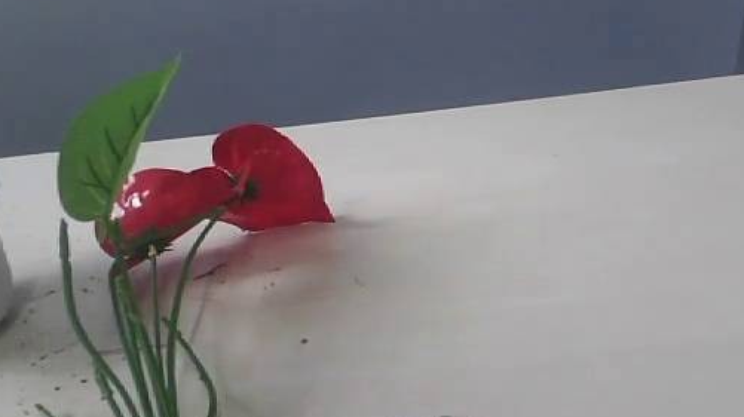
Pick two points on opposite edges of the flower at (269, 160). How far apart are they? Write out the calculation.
True size ≈ 7.4 cm
Edges: (265, 125), (277, 225)
Size in pixels = √((277 − 265)² + (225 − 125)²) = 101 px
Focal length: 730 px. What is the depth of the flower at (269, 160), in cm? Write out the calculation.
Distance = focal length × true size / size in pixels = 730 × 7.4 / 101 = 53.5 cm
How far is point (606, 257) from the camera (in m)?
0.49
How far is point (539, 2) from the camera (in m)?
0.91
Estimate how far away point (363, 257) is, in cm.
51.8
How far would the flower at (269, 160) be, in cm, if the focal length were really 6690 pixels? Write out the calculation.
Distance = focal length × true size / size in pixels = 6690 × 7.4 / 101 = 490.2 cm
